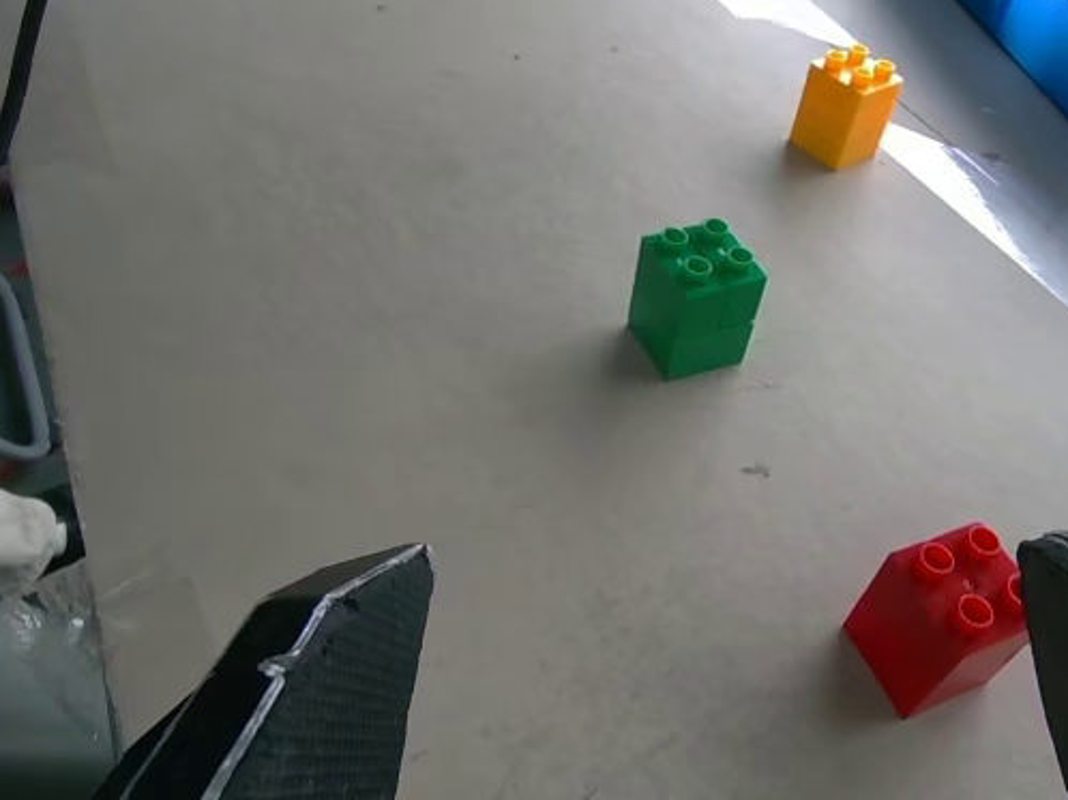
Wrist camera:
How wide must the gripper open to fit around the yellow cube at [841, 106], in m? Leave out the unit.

0.041

